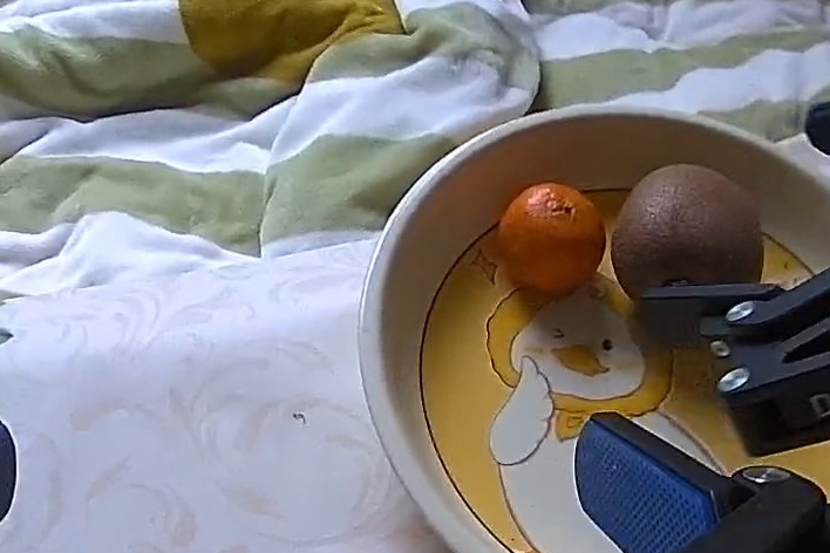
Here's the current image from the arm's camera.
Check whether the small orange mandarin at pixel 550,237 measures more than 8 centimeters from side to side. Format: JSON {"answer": false}
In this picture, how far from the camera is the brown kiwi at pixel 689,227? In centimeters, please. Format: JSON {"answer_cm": 24.9}
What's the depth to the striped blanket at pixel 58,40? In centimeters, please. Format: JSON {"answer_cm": 62.7}
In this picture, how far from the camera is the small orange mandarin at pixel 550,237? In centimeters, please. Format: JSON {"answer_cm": 26.6}
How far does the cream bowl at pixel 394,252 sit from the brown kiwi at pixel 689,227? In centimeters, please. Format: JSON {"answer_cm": 9.2}
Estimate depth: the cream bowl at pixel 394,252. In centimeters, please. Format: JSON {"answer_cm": 26.0}
